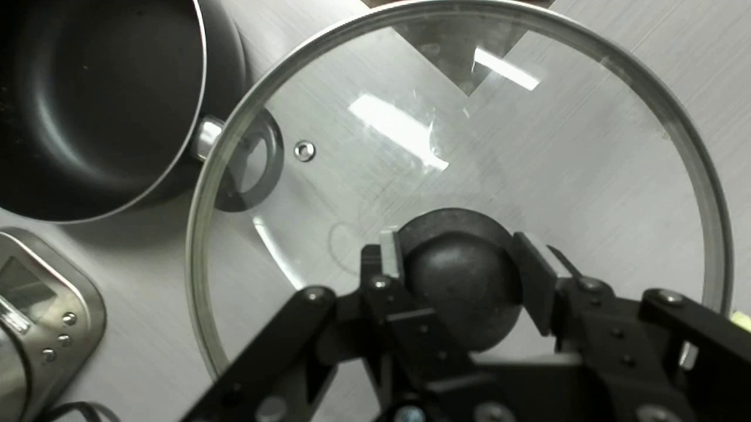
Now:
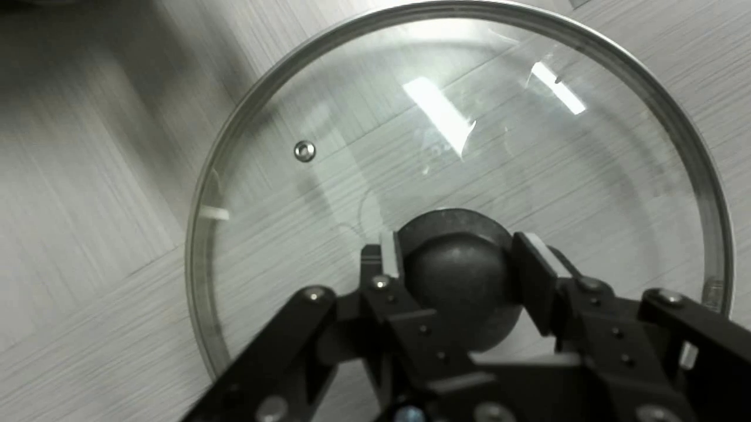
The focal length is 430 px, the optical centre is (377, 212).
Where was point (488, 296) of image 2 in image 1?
moved
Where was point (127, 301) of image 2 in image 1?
hidden
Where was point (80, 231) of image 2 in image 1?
[251, 293]
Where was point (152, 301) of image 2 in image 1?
hidden
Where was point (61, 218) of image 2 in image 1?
[240, 289]
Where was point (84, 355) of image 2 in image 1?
hidden
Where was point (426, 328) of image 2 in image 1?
on the gripper
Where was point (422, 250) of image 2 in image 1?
moved
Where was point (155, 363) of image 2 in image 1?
hidden
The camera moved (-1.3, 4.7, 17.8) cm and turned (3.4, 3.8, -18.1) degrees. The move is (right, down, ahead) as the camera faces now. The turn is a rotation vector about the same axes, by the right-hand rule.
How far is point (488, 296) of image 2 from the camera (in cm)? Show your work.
In image 1: it moved, so can't triangulate
Estimated depth: about 14.5 cm
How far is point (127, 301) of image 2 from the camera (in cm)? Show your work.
In image 1: hidden, so can't triangulate
Estimated depth: about 23.4 cm
